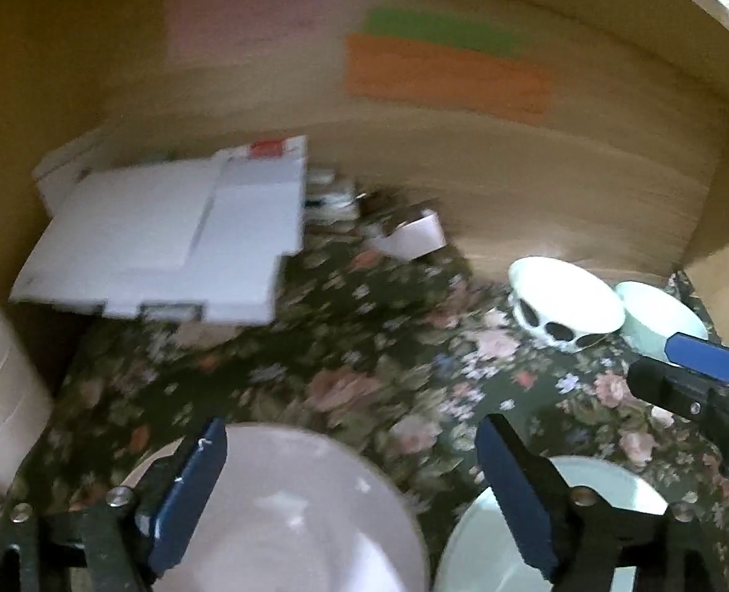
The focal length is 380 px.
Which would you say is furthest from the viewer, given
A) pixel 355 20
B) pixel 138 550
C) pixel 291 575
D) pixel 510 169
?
pixel 510 169

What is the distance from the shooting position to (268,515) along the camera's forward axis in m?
0.19

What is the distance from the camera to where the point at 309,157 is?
359 millimetres

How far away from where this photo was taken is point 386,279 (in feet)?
1.00

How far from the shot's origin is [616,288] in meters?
0.40

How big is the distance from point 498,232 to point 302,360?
264 millimetres

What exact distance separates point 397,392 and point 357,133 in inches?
9.60

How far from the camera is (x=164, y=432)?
9.31 inches

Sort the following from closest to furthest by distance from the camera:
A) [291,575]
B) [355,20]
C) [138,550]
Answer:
1. [138,550]
2. [291,575]
3. [355,20]

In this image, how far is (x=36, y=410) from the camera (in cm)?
15.5

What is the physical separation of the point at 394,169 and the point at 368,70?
0.348 ft

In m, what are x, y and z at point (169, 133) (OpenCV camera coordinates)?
(-0.197, -0.169, 0.326)

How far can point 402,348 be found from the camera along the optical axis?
33.6 centimetres

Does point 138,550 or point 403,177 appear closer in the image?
point 138,550

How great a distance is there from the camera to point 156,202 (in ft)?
0.78

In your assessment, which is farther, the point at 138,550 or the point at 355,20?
the point at 355,20

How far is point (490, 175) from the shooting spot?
1.235ft

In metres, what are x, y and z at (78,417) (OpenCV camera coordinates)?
(-0.195, 0.080, 0.194)

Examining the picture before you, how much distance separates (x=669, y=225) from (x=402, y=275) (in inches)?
16.63

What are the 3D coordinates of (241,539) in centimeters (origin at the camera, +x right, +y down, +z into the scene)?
(-7.1, 14.1, 17.9)

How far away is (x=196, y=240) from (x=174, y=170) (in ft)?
0.31

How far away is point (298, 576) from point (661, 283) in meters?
0.61

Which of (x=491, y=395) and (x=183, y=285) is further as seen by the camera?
(x=491, y=395)
